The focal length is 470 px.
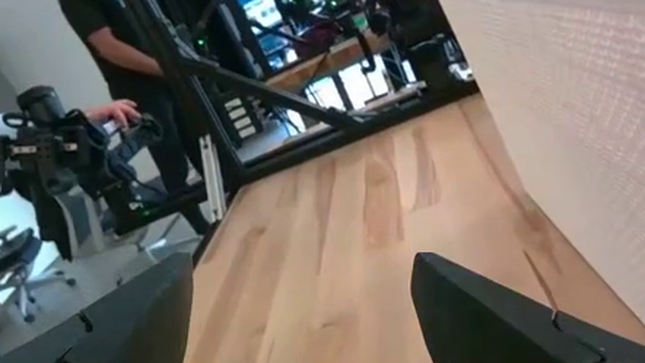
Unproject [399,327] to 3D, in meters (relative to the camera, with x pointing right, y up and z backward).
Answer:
(0.055, -0.106, -0.350)

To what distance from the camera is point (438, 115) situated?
695 millimetres

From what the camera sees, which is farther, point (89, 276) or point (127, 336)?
point (89, 276)

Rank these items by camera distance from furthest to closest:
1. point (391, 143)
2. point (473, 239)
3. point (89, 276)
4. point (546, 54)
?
point (89, 276) > point (391, 143) > point (473, 239) > point (546, 54)

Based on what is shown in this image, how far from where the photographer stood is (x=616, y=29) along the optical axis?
150 mm

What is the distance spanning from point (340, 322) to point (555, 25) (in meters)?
0.27

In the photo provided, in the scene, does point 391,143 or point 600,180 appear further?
point 391,143

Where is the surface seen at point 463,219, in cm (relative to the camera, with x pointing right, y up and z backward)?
(12.4, -3.4, -43.9)

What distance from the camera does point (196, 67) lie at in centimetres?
74.3

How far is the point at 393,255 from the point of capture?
0.43 m

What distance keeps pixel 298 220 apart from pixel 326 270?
13.9 centimetres

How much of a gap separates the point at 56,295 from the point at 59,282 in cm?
20.8

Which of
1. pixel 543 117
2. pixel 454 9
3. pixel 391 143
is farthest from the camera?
pixel 391 143

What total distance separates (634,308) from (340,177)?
408 mm

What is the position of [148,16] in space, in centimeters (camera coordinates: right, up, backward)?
(-26.6, 25.2, -71.2)

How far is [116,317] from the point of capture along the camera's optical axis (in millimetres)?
69

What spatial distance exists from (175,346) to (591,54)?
0.538 ft

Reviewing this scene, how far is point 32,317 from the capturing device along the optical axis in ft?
10.30

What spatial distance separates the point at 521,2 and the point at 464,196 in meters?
0.28

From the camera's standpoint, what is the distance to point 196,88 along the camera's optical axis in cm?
75.2

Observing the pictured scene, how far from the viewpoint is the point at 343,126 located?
770mm

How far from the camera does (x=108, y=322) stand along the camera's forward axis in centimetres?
6.7

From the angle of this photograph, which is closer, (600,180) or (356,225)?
(600,180)
